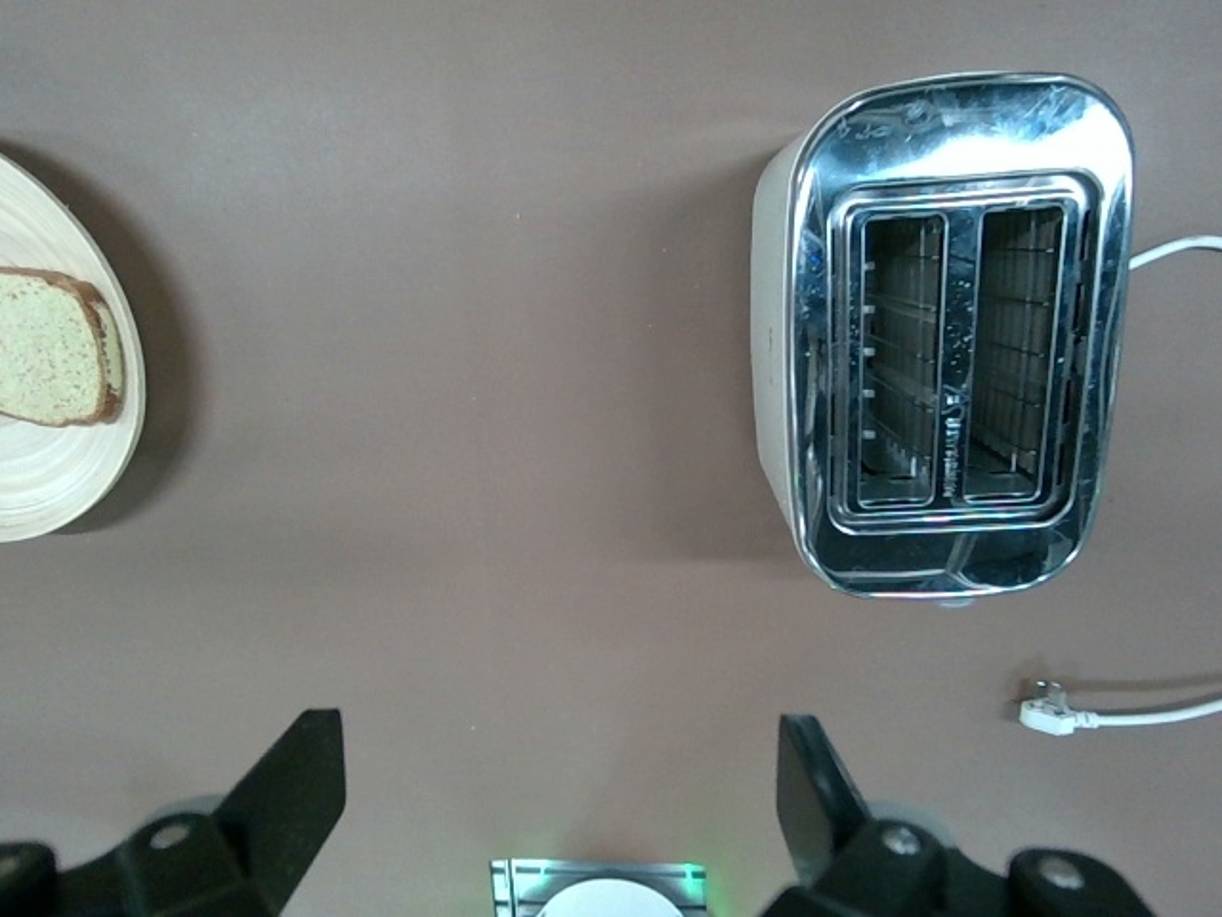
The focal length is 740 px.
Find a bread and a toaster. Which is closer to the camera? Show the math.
Bread: pixel (58, 344), depth ≈ 51.0 cm
Toaster: pixel (955, 335), depth ≈ 34.6 cm
Depths: 34.6 < 51.0
Closer to the camera: toaster
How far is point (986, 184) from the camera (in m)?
0.325
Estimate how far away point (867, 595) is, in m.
0.385
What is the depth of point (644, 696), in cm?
61.8
